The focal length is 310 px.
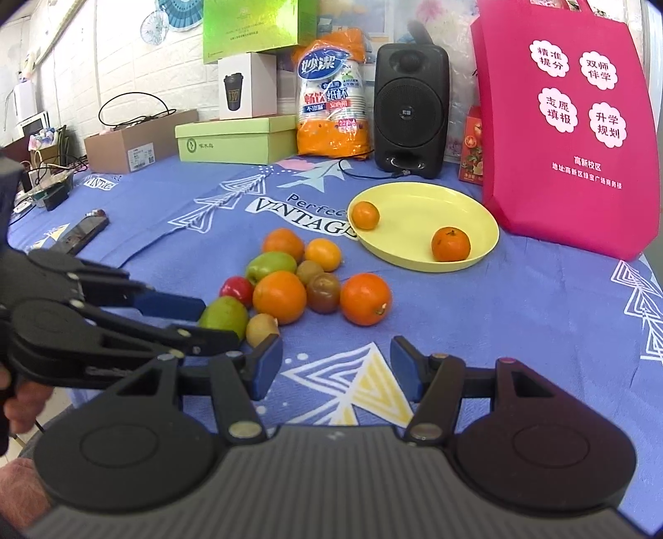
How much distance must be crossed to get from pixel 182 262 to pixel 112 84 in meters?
1.131

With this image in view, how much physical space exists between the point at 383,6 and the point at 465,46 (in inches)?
7.05

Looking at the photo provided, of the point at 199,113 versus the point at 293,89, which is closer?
the point at 293,89

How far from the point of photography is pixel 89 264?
170 millimetres

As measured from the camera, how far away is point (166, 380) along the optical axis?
70 millimetres

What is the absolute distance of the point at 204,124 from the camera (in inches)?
22.78

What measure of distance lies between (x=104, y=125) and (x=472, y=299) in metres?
1.451

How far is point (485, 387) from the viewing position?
0.081m

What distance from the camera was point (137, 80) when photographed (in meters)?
0.771

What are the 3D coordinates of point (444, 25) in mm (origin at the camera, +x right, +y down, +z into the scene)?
(212, -458, 425)

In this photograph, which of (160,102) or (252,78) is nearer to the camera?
(252,78)

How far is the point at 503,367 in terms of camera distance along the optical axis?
79mm

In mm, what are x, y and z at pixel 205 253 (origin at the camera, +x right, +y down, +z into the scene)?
(-145, -14, 327)

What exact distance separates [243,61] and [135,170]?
381mm

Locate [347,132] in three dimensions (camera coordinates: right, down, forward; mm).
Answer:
(26, -252, 545)

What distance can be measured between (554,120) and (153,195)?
66.0 centimetres

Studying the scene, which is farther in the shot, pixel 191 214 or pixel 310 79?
pixel 310 79

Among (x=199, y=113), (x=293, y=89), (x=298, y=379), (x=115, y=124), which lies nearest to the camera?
(x=298, y=379)

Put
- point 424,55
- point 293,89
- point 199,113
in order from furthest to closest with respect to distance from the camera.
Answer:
point 199,113, point 293,89, point 424,55

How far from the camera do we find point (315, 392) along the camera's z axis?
0.597 feet

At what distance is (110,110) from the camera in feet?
2.944

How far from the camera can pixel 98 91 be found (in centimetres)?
87.0

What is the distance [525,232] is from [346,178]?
28.8 cm
